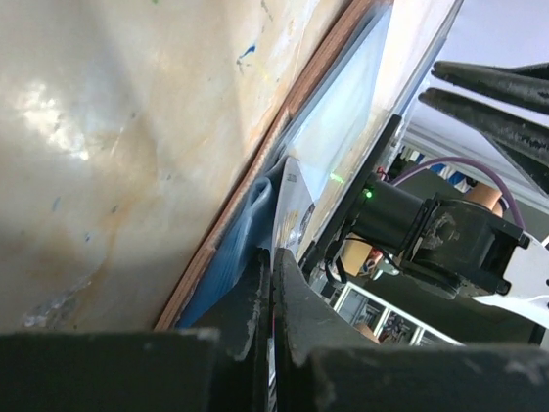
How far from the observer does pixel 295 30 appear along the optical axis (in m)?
0.098

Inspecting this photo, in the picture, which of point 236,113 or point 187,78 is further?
point 236,113

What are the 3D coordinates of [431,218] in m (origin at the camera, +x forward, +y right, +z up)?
(0.398, 0.147, -0.012)

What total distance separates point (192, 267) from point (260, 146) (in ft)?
0.122

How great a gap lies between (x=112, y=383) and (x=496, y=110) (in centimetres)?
11.8

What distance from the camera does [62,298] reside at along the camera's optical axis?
6.7 centimetres

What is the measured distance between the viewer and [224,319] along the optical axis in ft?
0.275

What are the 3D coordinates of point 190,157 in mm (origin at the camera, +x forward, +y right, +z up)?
(82, -16, 10)

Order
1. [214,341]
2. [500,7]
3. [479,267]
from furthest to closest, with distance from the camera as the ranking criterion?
1. [500,7]
2. [479,267]
3. [214,341]

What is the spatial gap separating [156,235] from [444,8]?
15.94 inches

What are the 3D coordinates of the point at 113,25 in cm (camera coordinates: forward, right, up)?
(4.8, -1.9, 2.1)

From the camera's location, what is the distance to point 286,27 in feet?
0.302

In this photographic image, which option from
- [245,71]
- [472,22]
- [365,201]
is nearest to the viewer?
[245,71]

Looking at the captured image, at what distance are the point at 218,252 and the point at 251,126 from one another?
0.036 metres

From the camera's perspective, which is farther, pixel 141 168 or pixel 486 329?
pixel 486 329

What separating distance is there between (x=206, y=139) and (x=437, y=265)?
13.17 inches

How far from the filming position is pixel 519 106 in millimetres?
113

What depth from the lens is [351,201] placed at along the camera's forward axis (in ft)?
1.315

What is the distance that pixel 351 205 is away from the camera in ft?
1.320

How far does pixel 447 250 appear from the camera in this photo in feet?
1.228

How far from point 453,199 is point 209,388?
0.401 m

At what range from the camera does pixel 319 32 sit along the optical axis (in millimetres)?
113
